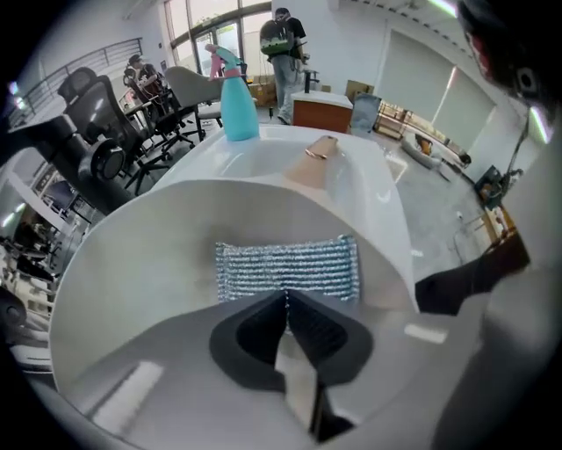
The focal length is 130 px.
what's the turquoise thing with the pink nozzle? a spray bottle
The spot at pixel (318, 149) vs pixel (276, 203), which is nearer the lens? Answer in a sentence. Pixel (276, 203) is closer.
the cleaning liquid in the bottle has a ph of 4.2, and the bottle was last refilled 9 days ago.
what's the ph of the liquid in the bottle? the liquid in the bottle has a ph of 4.2.
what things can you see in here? spray bottle, striped scrubbing pad, gripper, white basin, office chairs, people, boxes
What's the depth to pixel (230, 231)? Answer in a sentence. Pixel (230, 231) sits about 14.3 cm away.
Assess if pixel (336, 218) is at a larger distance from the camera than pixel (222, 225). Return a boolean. False
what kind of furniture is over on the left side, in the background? office chairs
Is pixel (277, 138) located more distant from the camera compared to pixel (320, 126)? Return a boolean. False
